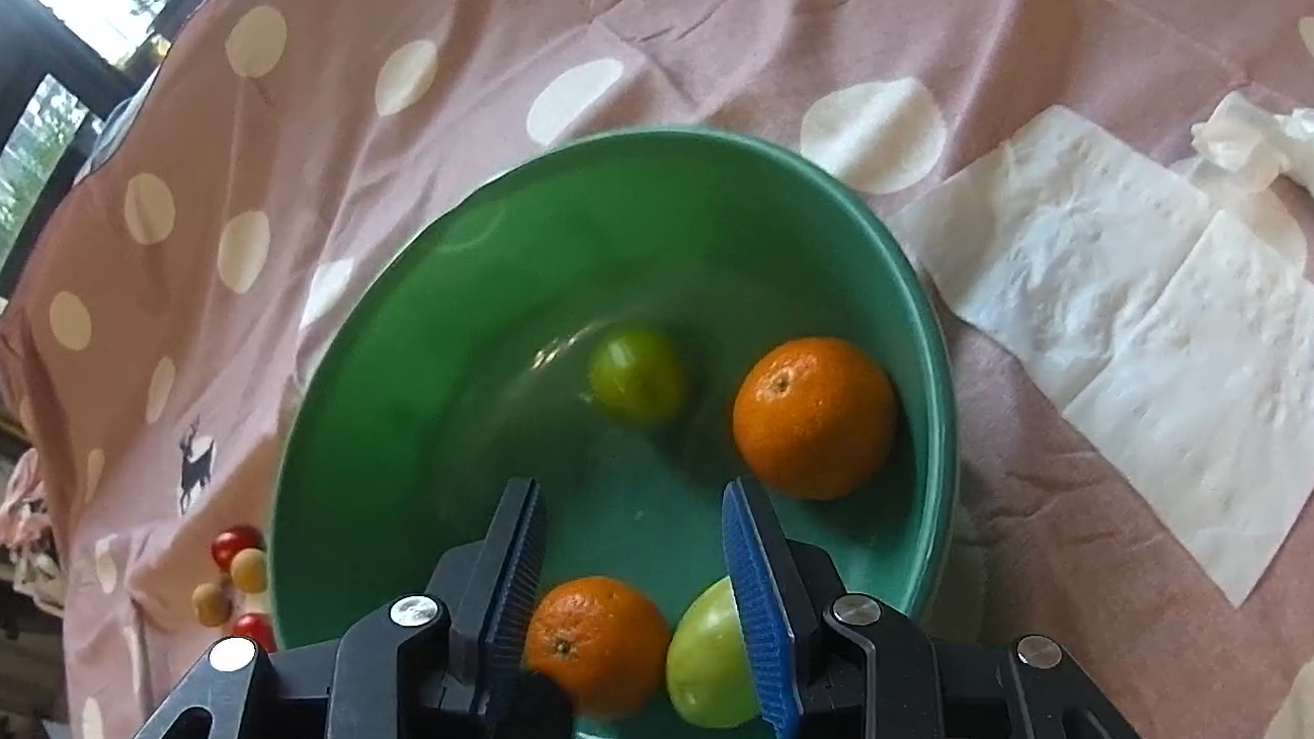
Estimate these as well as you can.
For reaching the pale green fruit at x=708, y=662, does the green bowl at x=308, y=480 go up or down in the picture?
Down
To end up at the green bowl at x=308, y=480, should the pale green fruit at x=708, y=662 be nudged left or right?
Left
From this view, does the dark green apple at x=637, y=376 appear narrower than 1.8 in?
Yes
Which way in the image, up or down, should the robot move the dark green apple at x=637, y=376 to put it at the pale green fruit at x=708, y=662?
Down
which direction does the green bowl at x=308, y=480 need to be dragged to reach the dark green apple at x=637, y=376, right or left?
Right
